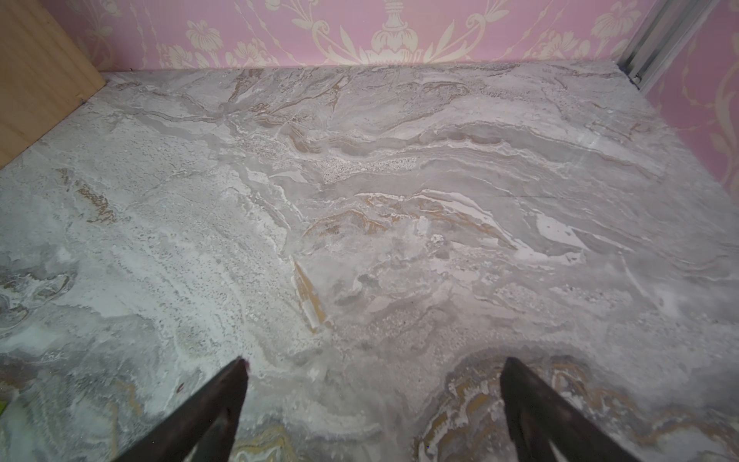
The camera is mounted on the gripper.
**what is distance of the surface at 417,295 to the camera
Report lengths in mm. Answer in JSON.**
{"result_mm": 176}

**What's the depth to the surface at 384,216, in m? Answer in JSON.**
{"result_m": 0.21}

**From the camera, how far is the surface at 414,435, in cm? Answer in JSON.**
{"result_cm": 13}

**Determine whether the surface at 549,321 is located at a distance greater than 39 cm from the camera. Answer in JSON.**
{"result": false}

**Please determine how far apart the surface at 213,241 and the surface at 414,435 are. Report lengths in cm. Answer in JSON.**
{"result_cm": 19}

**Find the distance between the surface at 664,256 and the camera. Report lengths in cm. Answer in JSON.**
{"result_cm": 18}

